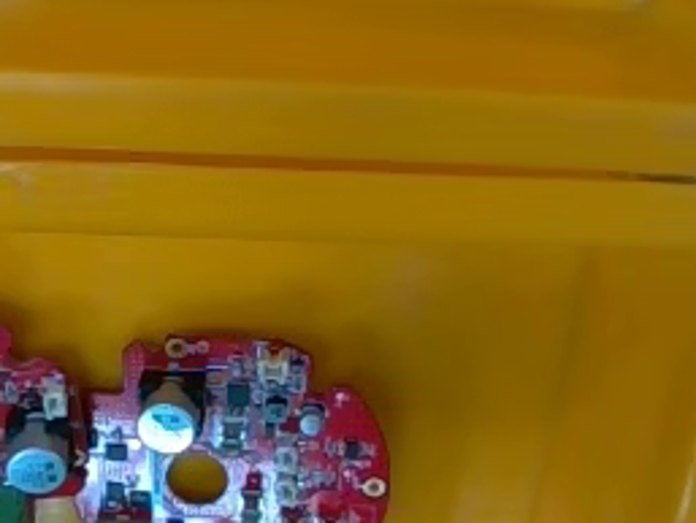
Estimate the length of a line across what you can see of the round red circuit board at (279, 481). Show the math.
Actual size ≈ 8.4 cm
Edges: (90, 452), (384, 498)
Apparent size = sqrt((384 - 90)^2 + (498 - 452)^2) = 298 px
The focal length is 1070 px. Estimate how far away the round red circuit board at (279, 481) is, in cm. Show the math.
Depth = focal length * actual size / apparent size = 1070 * 8.4 / 298 = 30.2 cm
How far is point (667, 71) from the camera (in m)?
0.228
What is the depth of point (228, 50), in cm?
21.7
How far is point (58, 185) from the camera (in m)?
0.204
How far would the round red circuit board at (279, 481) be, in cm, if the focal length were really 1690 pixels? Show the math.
Depth = focal length * actual size / apparent size = 1690 * 8.4 / 298 = 47.6 cm
